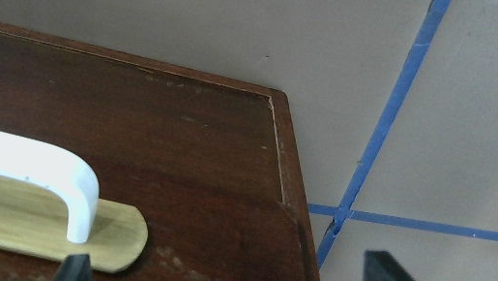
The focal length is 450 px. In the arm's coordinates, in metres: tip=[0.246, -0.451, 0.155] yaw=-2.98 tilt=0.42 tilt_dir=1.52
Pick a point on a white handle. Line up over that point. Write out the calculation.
White handle: at (41, 164)
Where the gripper would land: (228, 68)
Gap right in the picture ≈ -0.058 m
Gap up in the picture ≈ 0.043 m (measured parallel to the ground, though from here the point appears below the landing spot)
Picture right, in the arm's axes = (cos(yaw), sin(yaw)) = (cos(-2.98), sin(-2.98)) = (-0.987, -0.161)
Picture up, in the arm's axes = (-sin(yaw), cos(yaw)) = (0.161, -0.987)
Move = gap right × picture right + gap up × picture up = -0.058 × (-0.987, -0.161) + 0.043 × (0.161, -0.987) = (0.064, -0.033) m
Target = tip + move = (0.246, -0.451) + (0.064, -0.033) = (0.310, -0.484) m
Length of the move = √(0.064² + (-0.033)²) = 0.072 m
Lined up already (within 0.02 m)? 0.072 ≥ 0.02, so no
